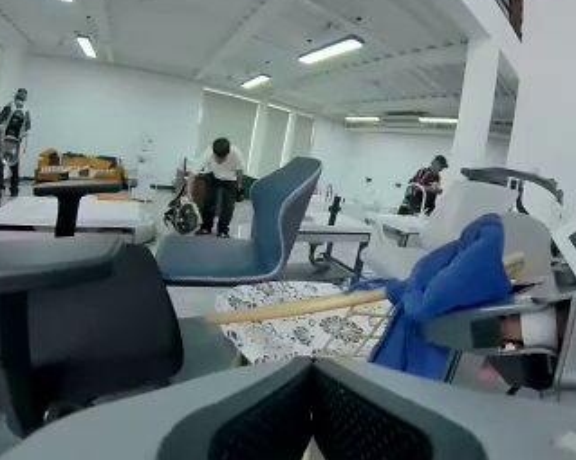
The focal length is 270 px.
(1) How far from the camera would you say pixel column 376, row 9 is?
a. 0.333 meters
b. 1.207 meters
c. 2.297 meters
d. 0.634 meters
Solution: c
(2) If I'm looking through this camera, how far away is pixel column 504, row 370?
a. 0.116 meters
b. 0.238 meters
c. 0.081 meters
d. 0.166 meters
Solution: d
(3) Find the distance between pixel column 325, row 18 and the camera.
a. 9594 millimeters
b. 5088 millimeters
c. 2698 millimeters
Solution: c
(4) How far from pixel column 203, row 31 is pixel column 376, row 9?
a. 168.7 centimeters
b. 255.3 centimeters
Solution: b
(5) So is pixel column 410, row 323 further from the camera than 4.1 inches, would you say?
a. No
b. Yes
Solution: b
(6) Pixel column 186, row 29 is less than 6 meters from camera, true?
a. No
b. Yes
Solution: b
